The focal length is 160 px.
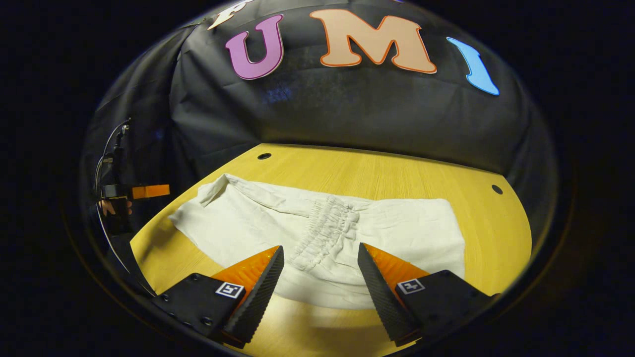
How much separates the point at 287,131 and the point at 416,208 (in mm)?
533

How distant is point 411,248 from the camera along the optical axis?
0.19 m

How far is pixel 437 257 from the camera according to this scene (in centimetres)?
15.7

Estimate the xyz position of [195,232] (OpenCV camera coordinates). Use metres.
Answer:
(-0.278, 0.130, 0.265)

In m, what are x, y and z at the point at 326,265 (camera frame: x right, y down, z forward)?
(0.012, 0.122, 0.180)

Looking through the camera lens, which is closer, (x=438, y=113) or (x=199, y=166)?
(x=438, y=113)

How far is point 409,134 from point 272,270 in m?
0.55

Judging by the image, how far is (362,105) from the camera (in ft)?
1.45

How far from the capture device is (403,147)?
488 mm

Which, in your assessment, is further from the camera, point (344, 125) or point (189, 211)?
point (344, 125)

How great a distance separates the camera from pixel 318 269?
17.6 cm

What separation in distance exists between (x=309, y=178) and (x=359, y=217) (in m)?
0.24

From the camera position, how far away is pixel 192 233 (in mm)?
263

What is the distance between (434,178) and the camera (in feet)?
1.25

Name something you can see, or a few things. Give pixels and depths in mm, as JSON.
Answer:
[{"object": "wooden table", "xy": [377, 168], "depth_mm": 467}, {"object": "white trousers", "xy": [397, 233], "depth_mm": 223}]

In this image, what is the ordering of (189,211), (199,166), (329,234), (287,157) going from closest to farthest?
1. (329,234)
2. (189,211)
3. (287,157)
4. (199,166)

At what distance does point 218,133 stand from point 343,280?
85.9 cm

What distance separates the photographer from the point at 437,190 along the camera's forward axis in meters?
0.34
